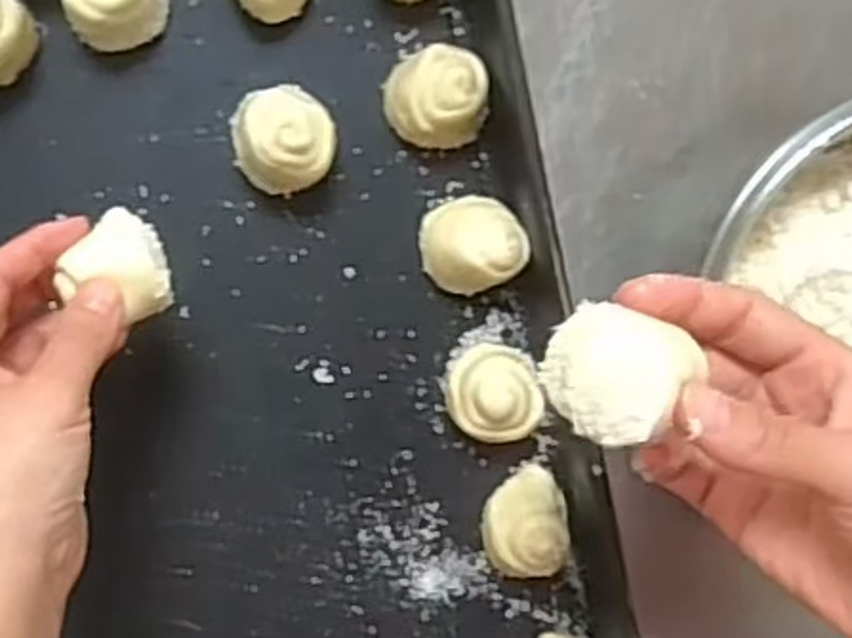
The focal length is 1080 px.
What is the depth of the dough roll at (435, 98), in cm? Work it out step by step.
Edges: (436, 43), (435, 151)
True span: about 4.5 cm
Span in the image = sqrt((436 - 435)^2 + (151 - 43)^2) = 108 px
Depth = focal length * true span / span in the image = 1080 * 4.5 / 108 = 45.0 cm
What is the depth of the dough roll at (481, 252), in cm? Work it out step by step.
Edges: (418, 246), (530, 246)
True span: about 4.8 cm
Span in the image = 530 - 418 = 112 px
Depth = focal length * true span / span in the image = 1080 * 4.8 / 112 = 46.3 cm
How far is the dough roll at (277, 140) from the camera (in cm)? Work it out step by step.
Edges: (284, 84), (285, 197)
True span: about 4.7 cm
Span in the image = sqrt((285 - 284)^2 + (197 - 84)^2) = 113 px
Depth = focal length * true span / span in the image = 1080 * 4.7 / 113 = 44.9 cm
